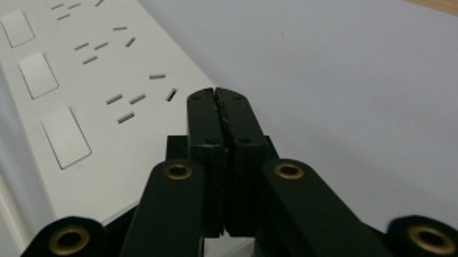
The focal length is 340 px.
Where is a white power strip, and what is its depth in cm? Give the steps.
Position in the image: (102, 75)
Endpoints: (20, 118), (189, 58)
Apparent size = √((189 - 20)² + (118 - 58)²) = 179 px
Physical size ≈ 8.4 cm
Distance = focal length × physical size / apparent size = 340 × 8.4 / 179 = 16.0 cm
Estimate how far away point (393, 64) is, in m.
0.188
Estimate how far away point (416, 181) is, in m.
0.146
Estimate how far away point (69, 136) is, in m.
0.145
